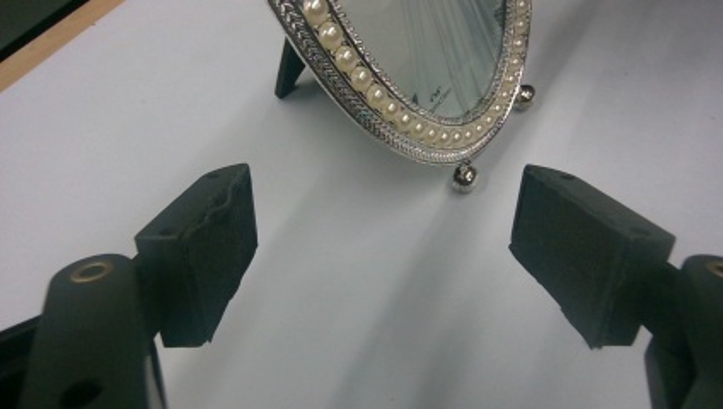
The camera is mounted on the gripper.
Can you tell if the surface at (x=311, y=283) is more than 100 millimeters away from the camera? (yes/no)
yes
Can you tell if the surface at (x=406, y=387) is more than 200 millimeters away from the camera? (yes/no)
no
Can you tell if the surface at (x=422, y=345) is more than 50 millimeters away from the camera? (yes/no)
yes
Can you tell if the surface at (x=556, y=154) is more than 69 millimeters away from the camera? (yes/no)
yes
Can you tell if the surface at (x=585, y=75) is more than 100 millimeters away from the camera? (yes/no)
yes
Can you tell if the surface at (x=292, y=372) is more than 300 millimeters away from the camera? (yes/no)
no
